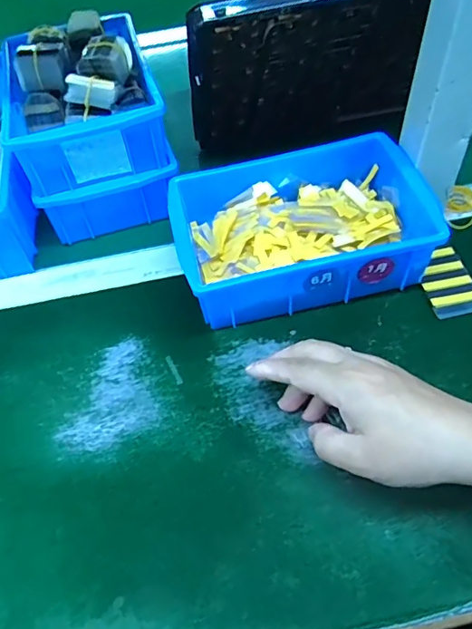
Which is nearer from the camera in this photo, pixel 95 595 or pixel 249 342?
pixel 95 595

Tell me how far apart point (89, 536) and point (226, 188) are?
0.31 m

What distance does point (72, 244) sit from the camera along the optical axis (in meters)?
0.49

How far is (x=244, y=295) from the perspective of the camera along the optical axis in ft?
1.27

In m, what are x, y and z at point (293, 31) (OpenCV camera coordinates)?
(0.043, -0.214, 0.382)

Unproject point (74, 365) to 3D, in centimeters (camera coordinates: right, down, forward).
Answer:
(-13.1, 4.1, 40.8)

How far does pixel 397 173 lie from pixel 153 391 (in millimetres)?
272

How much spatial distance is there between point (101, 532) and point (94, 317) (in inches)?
7.05

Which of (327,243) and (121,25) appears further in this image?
(121,25)

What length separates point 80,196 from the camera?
1.486 feet

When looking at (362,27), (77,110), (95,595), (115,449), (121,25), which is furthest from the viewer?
(121,25)

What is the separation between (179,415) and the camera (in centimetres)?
37.6

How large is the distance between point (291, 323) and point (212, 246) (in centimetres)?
9.3

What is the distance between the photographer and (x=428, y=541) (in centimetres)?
31.4

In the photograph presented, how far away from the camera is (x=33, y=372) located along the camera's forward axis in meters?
0.41

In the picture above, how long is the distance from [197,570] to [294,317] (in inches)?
7.94

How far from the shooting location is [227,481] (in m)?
0.34

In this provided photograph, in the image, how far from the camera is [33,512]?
334 millimetres

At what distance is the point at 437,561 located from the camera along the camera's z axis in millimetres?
306

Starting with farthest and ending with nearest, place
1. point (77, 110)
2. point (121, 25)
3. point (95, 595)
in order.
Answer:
1. point (121, 25)
2. point (77, 110)
3. point (95, 595)

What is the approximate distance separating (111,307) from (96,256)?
0.253ft

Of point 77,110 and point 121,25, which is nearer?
point 77,110

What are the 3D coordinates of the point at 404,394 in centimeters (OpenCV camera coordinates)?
(9.3, 4.4, 28.5)
